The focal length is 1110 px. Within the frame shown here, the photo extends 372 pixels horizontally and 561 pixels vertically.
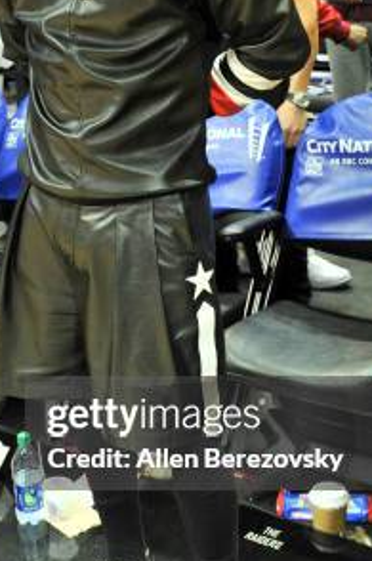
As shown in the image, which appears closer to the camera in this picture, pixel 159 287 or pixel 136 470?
pixel 159 287

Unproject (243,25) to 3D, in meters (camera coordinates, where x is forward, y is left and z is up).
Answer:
(1.83, -0.09, 0.42)

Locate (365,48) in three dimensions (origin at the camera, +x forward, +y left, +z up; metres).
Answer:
(4.83, -0.78, 1.01)

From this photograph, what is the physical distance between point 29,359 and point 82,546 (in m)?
0.75

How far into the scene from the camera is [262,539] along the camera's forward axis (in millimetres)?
2584

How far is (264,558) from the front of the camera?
2.52m

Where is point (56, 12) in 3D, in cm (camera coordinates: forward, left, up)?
(182, 22, 45)

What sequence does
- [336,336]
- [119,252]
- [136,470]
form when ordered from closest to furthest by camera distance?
[119,252] → [136,470] → [336,336]

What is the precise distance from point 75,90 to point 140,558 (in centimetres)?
101

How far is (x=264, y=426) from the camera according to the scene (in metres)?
2.79

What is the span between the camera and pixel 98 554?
2567 mm

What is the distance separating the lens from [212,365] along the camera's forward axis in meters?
1.94

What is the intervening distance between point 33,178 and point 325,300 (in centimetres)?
200

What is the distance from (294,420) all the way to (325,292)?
1.22 m

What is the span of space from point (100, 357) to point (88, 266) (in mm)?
164

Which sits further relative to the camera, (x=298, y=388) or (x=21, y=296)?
(x=298, y=388)

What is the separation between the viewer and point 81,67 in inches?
71.6

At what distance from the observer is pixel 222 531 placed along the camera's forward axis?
205cm

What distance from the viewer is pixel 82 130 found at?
6.08ft

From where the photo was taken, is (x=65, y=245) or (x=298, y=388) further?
(x=298, y=388)

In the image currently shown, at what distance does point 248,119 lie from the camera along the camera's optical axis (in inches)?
123

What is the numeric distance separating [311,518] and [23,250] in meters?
1.05

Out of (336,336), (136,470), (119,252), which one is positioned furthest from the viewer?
(336,336)
